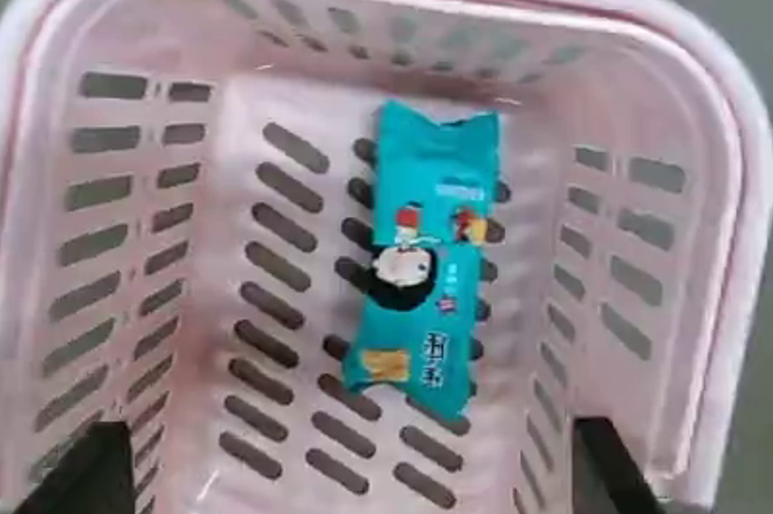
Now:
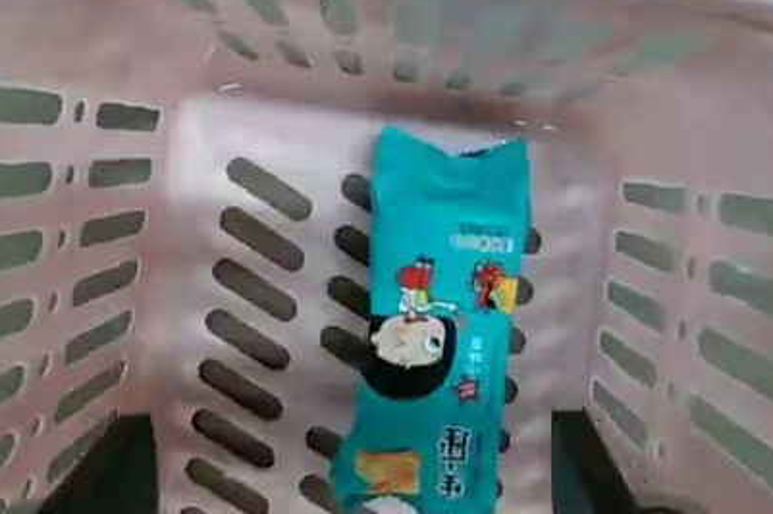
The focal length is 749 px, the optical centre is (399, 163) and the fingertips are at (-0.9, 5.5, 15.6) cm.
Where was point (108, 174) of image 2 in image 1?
[176, 135]
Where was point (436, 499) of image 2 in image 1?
[420, 387]
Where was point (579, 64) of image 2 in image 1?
[525, 60]
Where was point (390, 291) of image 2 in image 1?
[388, 227]
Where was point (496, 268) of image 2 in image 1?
[469, 212]
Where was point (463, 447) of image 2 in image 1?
[442, 348]
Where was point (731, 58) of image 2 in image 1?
[616, 63]
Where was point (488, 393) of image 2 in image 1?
[462, 308]
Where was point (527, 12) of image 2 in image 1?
[475, 31]
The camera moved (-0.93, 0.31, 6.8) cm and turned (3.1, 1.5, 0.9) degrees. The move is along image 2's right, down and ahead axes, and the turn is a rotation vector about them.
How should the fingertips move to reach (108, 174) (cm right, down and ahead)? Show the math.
Match in image 1: (176, 135)
Lens distortion: small
Without the rotation = (176, 135) rotated by (-3.1, -1.5, -0.9) degrees = (154, 179)
Parallax in x = 154 - 108 = 46 px
Pixels from centre = 154 - 399 = -245 px
Depth = (focal length * move right - pixels from centre * move ahead) / parallax = (749 * (-0.93) - (-245) * 6.8) / 46 = (-696.57 - (-1666)) / 46 = 969.43 / 46 = 21.1 cm
Right of the camera = (x - centre x) * depth / focal length = (108 - 399) * 21.1 / 749 = -8.2 cm
Down from the camera = (y - centre y) * depth / focal length = (174 - 163) * 21.1 / 749 = 0.3 cm
Offset = (right, down, depth) - fingertips = (-8.2, 0.3, 21.1) - (-0.9, 5.5, 15.6) = (-7.3, -5.2, 5.5) cm
Would closing now pinch that exact spot? no
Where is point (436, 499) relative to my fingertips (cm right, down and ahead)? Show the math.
Match in image 1: (420, 387)
Lens distortion: small
Without the rotation = (420, 387) rotated by (-3.1, -1.5, -0.9) degrees = (404, 432)
Parallax in y = 432 - 499 = -67 px
Pixels from centre = 432 - 163 = 269 px
Depth = (focal length * move down - pixels from centre * move ahead) / parallax = (749 * 0.31 - 269 * 6.8) / (-67) = (232.19 - 1829.2) / (-67) = -1597.01 / (-67) = 23.8 cm
Right of the camera = (x - centre x) * depth / focal length = (436 - 399) * 23.8 / 749 = 1.2 cm
Down from the camera = (y - centre y) * depth / focal length = (499 - 163) * 23.8 / 749 = 10.7 cm
Offset = (right, down, depth) - fingertips = (1.2, 10.7, 23.8) - (-0.9, 5.5, 15.6) = (2.1, 5.2, 8.2) cm
Would closing now pinch that exact spot? no
